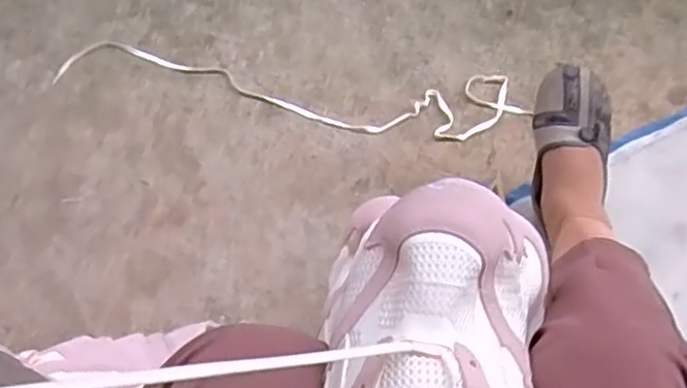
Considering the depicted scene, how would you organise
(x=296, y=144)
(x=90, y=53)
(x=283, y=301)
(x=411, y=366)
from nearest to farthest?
(x=411, y=366) → (x=283, y=301) → (x=296, y=144) → (x=90, y=53)

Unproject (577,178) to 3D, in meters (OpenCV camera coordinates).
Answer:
(0.251, -0.017, 0.721)

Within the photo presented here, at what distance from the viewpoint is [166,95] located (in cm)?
99.4

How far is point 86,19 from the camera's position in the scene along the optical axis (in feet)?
3.529

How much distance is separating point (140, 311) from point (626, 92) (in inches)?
27.92

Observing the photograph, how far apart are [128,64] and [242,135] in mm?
236

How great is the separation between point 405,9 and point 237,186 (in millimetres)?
392

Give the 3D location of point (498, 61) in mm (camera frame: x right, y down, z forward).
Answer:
(225, -192, 973)

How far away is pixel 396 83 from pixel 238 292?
377 millimetres

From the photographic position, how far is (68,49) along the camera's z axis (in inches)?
41.10

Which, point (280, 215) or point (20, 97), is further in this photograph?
point (20, 97)

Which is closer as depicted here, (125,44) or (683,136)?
(683,136)

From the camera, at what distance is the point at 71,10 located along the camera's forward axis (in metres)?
1.084

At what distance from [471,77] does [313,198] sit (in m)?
0.293

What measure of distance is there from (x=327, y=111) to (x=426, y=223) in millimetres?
607

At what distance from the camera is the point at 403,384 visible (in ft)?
1.087

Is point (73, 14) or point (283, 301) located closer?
point (283, 301)

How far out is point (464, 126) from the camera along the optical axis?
0.919 m

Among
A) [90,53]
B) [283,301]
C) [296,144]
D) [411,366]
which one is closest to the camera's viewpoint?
[411,366]

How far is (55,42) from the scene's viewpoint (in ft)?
3.469

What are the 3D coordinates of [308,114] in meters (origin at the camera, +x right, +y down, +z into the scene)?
(-0.049, -0.113, 0.946)

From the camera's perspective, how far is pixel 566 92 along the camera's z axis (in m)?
0.732

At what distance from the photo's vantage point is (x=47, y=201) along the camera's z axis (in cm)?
90.6
